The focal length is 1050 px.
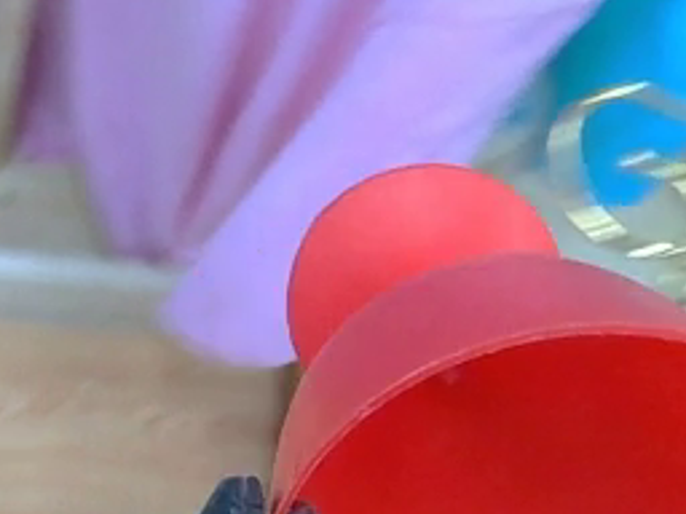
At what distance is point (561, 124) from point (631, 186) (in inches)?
1.89

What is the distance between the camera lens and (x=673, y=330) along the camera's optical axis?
121 mm

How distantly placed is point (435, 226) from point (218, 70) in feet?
0.60

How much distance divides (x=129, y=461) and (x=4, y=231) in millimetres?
153

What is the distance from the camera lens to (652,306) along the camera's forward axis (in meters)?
0.13

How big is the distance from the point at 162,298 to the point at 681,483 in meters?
0.43

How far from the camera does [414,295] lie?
15.0 cm

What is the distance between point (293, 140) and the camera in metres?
0.37

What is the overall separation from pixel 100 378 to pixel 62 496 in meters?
0.07

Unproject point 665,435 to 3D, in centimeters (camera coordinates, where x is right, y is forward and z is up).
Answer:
(5.1, 16.7, -2.8)

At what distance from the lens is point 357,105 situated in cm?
35.1

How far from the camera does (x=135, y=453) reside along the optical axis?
556 millimetres

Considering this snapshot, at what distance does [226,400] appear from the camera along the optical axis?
592 mm

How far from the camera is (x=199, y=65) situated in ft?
1.40

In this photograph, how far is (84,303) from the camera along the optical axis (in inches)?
22.18

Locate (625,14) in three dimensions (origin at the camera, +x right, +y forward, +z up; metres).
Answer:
(0.120, 0.470, 0.102)

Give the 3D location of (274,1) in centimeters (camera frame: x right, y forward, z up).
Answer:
(-2.5, 39.1, 9.1)
